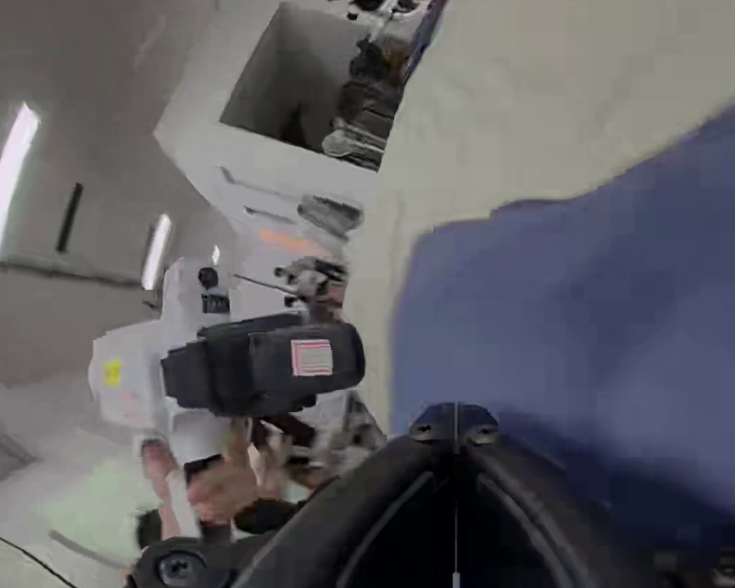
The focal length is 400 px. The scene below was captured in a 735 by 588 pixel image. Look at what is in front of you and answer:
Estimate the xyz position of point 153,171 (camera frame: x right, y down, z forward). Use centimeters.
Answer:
(-477.5, -241.3, 771.5)

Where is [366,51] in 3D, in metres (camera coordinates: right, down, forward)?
(-0.123, -2.834, 4.127)

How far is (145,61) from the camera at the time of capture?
5.77 m

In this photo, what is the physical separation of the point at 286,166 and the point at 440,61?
3880 millimetres

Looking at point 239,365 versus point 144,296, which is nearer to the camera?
point 239,365

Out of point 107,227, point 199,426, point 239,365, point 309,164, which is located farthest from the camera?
point 107,227

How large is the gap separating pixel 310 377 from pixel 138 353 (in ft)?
0.43

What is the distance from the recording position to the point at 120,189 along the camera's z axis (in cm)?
687.5

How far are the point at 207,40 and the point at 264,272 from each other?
535.9cm

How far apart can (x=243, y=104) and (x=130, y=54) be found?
309.2cm

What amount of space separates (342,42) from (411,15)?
1906mm

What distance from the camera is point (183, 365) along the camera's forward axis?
0.710ft

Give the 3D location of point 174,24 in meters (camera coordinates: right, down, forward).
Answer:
(-3.965, -4.763, 5.862)

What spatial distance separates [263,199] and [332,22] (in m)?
2.63

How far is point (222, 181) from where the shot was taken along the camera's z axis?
203.23 inches

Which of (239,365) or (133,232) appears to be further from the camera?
(133,232)

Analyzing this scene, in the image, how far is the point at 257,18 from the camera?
4158 millimetres

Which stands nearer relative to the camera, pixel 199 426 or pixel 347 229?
pixel 199 426

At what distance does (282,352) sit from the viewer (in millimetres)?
211

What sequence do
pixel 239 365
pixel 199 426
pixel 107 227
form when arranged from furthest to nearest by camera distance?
pixel 107 227
pixel 199 426
pixel 239 365

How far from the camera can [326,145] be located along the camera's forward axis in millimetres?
4315

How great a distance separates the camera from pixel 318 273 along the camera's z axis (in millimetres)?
7941

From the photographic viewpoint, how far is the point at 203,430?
256 millimetres
